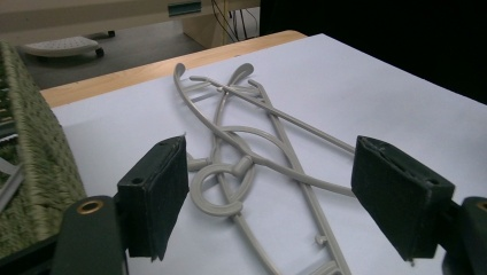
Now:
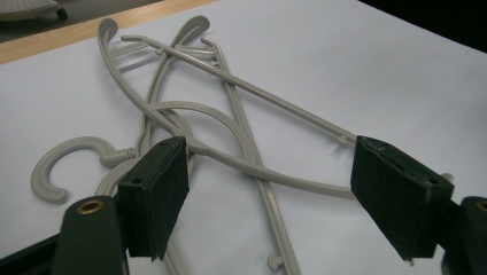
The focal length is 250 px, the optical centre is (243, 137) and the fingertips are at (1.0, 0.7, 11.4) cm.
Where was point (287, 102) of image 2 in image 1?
[319, 130]
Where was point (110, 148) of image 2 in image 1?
[191, 157]
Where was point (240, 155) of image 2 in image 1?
[287, 165]
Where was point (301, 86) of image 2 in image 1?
[328, 119]
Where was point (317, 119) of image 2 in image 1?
[342, 144]
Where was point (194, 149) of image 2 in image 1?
[254, 159]
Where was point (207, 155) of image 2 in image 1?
[263, 164]
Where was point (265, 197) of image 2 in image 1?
[309, 197]
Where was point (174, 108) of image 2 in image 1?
[234, 131]
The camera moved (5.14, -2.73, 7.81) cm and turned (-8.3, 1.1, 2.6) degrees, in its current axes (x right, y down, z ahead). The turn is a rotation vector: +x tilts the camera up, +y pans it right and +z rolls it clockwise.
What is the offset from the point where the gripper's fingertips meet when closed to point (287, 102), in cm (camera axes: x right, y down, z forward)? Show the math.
Same point in image 1: (319, 130)
Lens distortion: small
Corrected for the turn = (319, 130) rotated by (8.3, -1.1, -2.6) degrees = (314, 90)
Disparity in x = 314 - 287 = 27 px
Pixels from centre = 314 - 243 = 71 px
Depth = (focal length * move right - pixels from centre * move ahead) / disparity = (250 * 5.14 - 71 * 7.81) / 27 = (1285 - 554.51) / 27 = 730.49 / 27 = 27.1 cm
Right of the camera = (x - centre x) * depth / focal length = (287 - 243) * 27.1 / 250 = 4.8 cm
Down from the camera = (y - centre y) * depth / focal length = (102 - 137) * 27.1 / 250 = -3.8 cm
Offset = (right, down, depth) - fingertips = (4.8, -3.8, 27.1) - (1.0, 0.7, 11.4) = (3.8, -4.5, 15.7) cm
Between the fingers? no
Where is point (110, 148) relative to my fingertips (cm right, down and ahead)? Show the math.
Same point in image 1: (191, 157)
Lens distortion: small
Corrected for the turn = (191, 157) rotated by (8.3, -1.1, -2.6) degrees = (186, 123)
Disparity in x = 186 - 110 = 76 px
Pixels from centre = 186 - 243 = -57 px
Depth = (focal length * move right - pixels from centre * move ahead) / disparity = (250 * 5.14 - (-57) * 7.81) / 76 = (1285 - (-445.17)) / 76 = 1730.17 / 76 = 22.8 cm
Right of the camera = (x - centre x) * depth / focal length = (110 - 243) * 22.8 / 250 = -12.1 cm
Down from the camera = (y - centre y) * depth / focal length = (148 - 137) * 22.8 / 250 = 1.0 cm
Offset = (right, down, depth) - fingertips = (-12.1, 1.0, 22.8) - (1.0, 0.7, 11.4) = (-13.1, 0.3, 11.4) cm
Between the fingers? no
